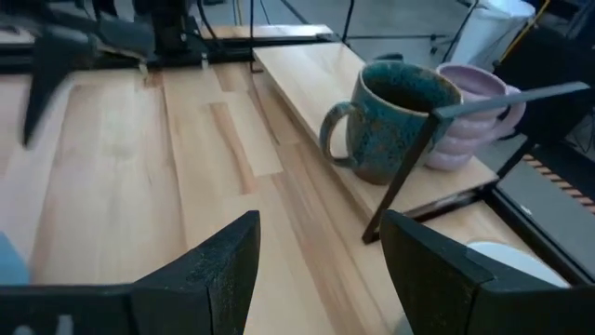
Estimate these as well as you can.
Suppose I mirror this picture across its vertical axis. Would the lilac mug at (478, 128) then appear on the left or right?
left

Should someone behind the camera, looking the same way, grab the speckled dark mug at (402, 89) with their right or left hand if they want to reach across their body?
left

